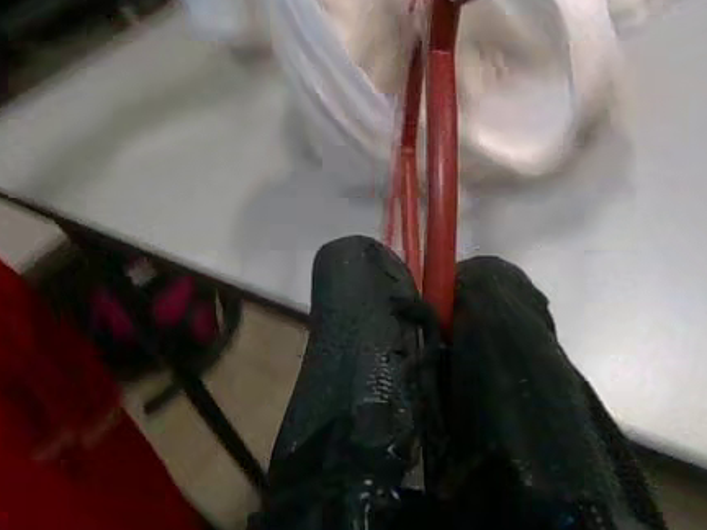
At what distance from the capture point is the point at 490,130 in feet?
0.982

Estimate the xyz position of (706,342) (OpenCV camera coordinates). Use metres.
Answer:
(0.119, 0.026, 0.222)

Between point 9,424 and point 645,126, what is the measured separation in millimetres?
594

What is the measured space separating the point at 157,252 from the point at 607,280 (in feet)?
0.817

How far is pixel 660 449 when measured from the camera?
0.203 metres

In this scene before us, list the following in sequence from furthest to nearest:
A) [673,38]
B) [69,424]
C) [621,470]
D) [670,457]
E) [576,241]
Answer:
[69,424]
[673,38]
[576,241]
[670,457]
[621,470]

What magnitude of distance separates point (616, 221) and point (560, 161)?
0.041 m

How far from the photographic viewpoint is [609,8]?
0.413 meters

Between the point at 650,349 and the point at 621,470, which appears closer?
the point at 621,470

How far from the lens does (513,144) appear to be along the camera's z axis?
29.3cm

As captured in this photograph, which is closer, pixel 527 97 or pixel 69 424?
pixel 527 97

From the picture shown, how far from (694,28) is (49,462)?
25.96 inches

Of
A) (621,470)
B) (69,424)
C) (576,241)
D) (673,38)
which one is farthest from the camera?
(69,424)

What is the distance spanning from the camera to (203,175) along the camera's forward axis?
17.09 inches

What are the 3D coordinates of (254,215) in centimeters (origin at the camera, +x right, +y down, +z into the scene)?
(-5.6, -2.9, 37.7)

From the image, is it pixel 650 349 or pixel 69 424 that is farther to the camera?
pixel 69 424

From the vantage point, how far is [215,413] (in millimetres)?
1000

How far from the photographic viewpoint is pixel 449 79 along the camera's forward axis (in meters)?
0.091

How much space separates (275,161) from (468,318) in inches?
13.79

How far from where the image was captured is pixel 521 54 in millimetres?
306

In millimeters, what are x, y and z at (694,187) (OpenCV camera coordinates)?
(145, -33, 275)

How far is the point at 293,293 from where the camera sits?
31.3cm

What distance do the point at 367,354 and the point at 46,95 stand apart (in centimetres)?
79.8
